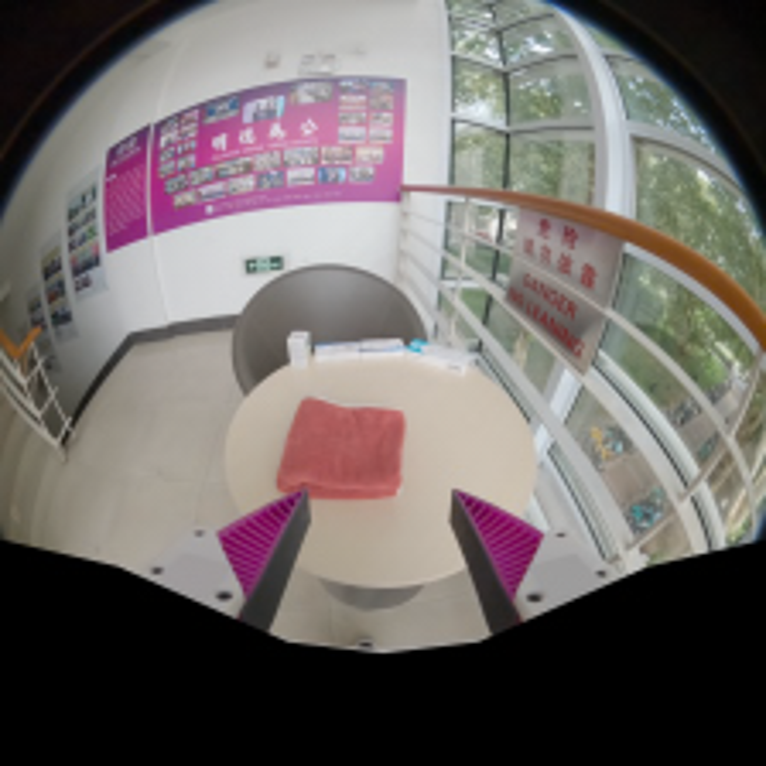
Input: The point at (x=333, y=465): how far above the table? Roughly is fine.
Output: 4cm
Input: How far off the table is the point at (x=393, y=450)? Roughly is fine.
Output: 4cm
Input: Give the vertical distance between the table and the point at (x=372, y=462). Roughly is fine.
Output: 4cm
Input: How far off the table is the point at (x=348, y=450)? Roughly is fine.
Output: 4cm
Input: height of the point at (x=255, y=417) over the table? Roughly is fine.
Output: 0cm
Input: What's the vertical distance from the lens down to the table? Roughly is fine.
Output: 40cm
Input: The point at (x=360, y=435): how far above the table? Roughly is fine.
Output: 4cm
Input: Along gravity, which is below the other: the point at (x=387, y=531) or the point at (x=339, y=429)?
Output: the point at (x=387, y=531)
